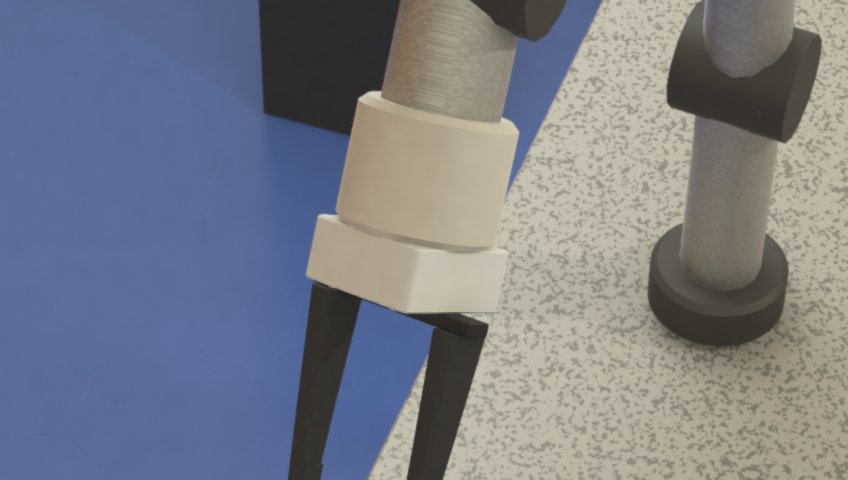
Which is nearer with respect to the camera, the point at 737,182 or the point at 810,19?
the point at 737,182

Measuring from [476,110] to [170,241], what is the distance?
1.801 meters

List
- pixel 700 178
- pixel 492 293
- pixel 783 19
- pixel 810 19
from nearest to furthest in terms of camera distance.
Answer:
pixel 492 293 → pixel 783 19 → pixel 700 178 → pixel 810 19

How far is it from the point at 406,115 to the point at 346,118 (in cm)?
188.3

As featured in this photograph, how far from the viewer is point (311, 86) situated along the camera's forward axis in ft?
9.583

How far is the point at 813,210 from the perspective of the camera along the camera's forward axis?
1745mm

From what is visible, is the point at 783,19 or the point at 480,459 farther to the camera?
the point at 480,459

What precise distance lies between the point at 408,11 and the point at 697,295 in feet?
2.018

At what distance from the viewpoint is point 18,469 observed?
262.2 cm

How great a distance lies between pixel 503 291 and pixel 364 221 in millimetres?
631

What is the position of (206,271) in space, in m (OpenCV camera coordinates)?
(-0.228, 0.033, 2.812)

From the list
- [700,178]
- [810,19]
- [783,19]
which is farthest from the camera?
[810,19]

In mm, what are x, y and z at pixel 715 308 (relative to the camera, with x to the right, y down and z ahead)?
(178, 42, 1636)

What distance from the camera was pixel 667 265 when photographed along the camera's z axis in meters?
1.660

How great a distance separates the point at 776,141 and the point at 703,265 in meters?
0.101

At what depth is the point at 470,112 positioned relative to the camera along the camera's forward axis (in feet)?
3.488

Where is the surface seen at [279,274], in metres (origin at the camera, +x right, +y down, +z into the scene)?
(-0.151, 0.036, 2.809)

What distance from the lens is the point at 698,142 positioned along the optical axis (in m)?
1.578

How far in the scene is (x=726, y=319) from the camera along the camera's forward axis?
1638mm

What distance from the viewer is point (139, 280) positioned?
9.191ft

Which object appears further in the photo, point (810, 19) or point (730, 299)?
point (810, 19)

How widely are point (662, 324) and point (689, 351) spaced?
0.082 feet

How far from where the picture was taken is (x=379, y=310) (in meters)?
2.775
